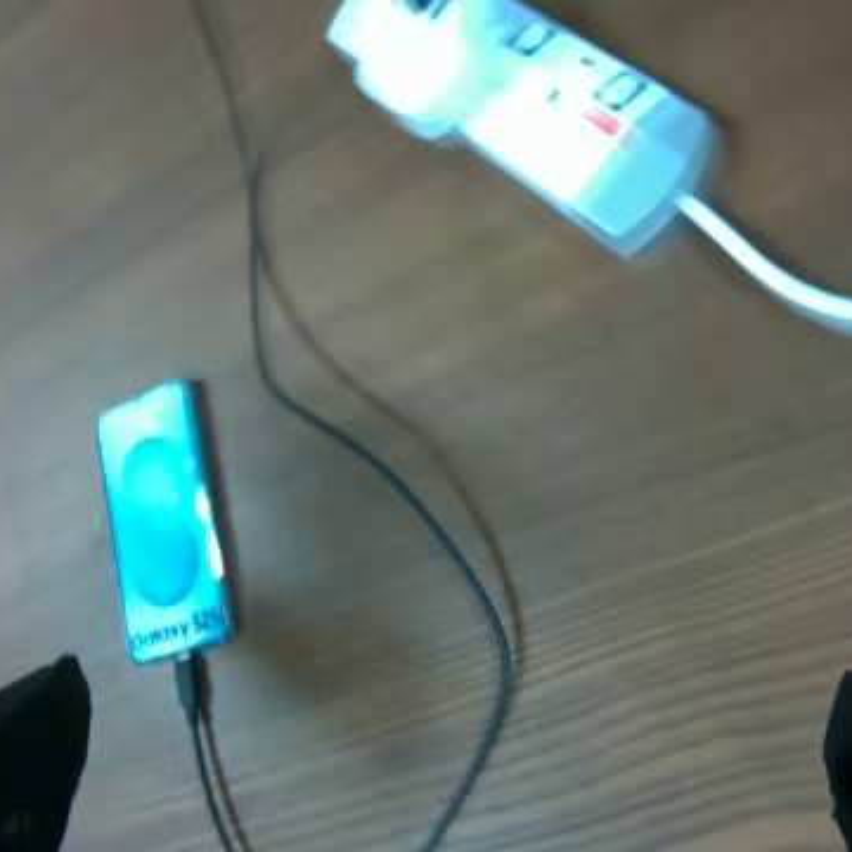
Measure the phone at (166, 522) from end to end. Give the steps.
Actual span ≈ 14.4 cm
Edges: (147, 392), (185, 652)
Apparent span = √((185 - 147)² + (652 - 392)²) = 263 px
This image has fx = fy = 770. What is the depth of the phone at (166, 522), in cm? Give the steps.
Depth = focal length · actual span / apparent span = 770 · 14.4 / 263 = 42.2 cm
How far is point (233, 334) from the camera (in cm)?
42.7
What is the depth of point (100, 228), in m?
0.48
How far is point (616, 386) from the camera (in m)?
0.34
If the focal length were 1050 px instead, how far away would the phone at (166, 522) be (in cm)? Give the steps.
Depth = focal length · actual span / apparent span = 1050 · 14.4 / 263 = 57.5 cm
